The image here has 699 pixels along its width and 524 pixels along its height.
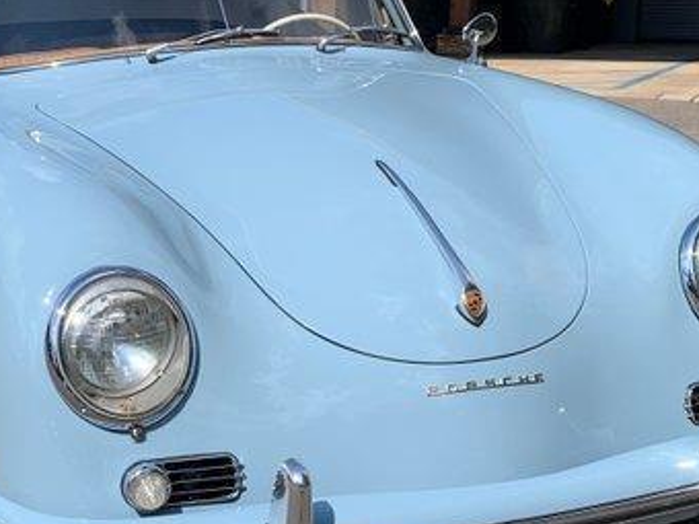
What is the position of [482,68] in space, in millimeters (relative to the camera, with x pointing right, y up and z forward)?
(384, 566, 3825)

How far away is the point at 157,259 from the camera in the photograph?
2.26 metres

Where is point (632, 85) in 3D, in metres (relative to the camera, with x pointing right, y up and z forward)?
(2.50, 1.57, 11.72)

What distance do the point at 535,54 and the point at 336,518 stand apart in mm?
13291

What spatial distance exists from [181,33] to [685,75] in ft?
32.6

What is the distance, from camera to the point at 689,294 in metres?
2.58

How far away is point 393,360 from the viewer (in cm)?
229

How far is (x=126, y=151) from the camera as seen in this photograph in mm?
2739

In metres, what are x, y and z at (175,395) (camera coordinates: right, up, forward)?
(-0.30, -0.23, 2.16)

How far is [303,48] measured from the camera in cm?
368

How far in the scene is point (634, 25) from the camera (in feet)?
58.1

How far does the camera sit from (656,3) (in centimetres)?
1774

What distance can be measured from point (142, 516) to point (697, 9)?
54.8 feet

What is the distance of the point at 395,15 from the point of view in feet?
13.3

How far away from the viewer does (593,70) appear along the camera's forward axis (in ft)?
42.9
